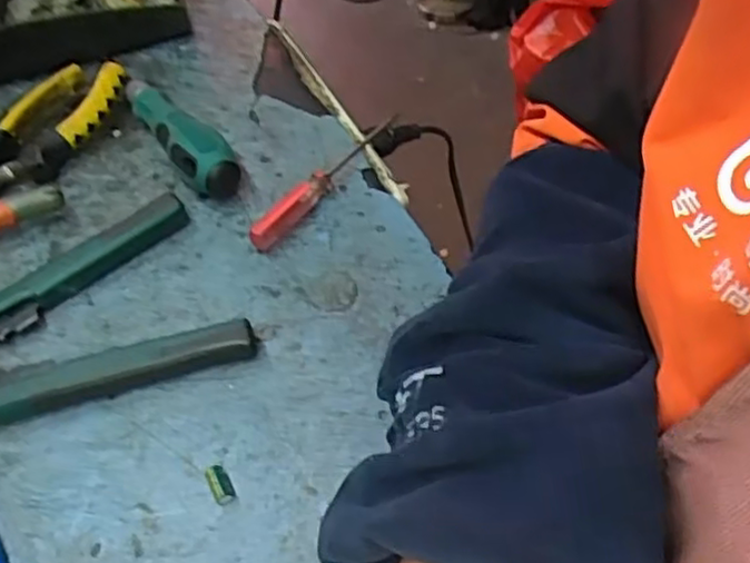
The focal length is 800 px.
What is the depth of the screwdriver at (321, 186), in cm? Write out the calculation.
Edges: (258, 251), (395, 115)
Physical size across the line of sight ≈ 10.6 cm
Size in pixels = √((395 - 258)² + (251 - 115)²) = 193 px
Depth = focal length × physical size / size in pixels = 800 × 10.6 / 193 = 43.9 cm
